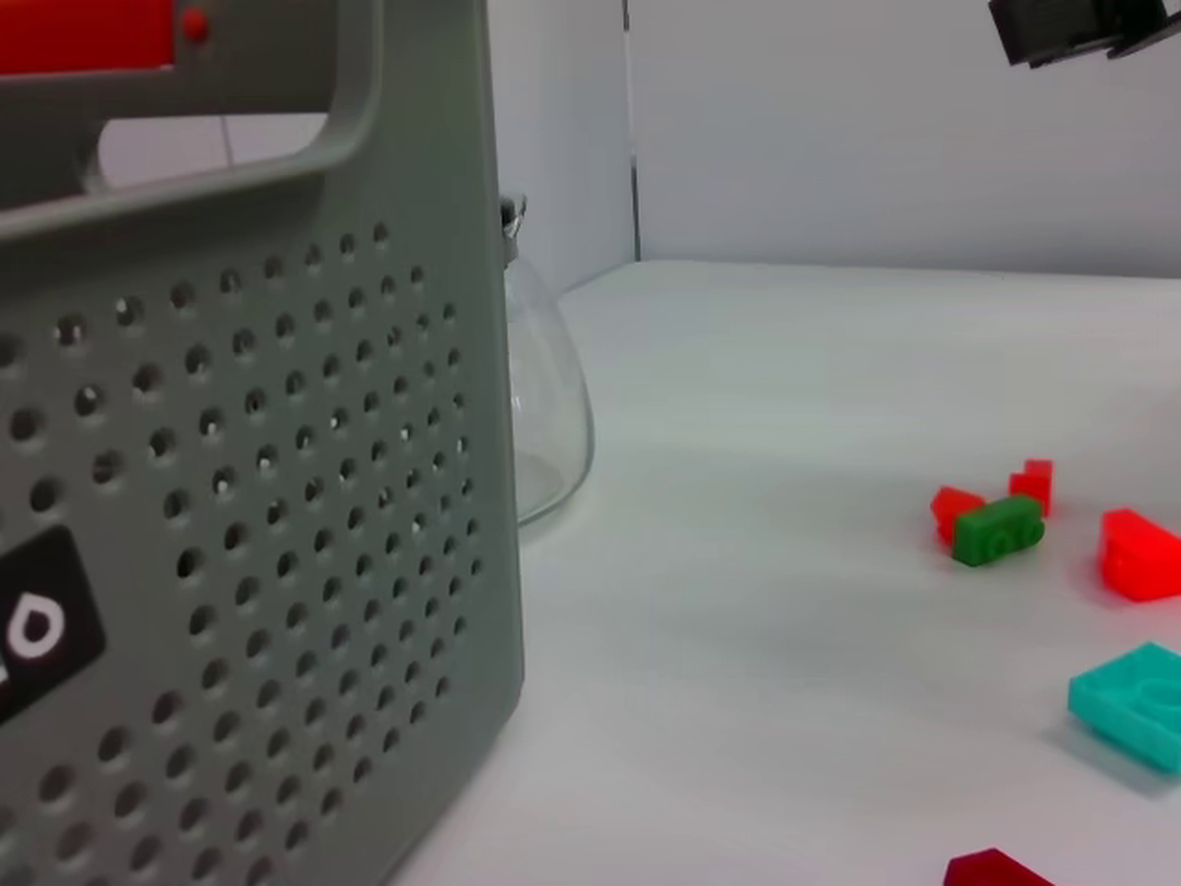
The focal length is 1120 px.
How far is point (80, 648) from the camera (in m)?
0.163
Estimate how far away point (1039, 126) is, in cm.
72.6
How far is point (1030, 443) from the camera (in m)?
0.470
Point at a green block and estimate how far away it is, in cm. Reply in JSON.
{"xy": [1006, 526], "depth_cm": 37.1}
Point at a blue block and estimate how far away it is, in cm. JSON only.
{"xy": [1130, 700], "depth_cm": 28.0}
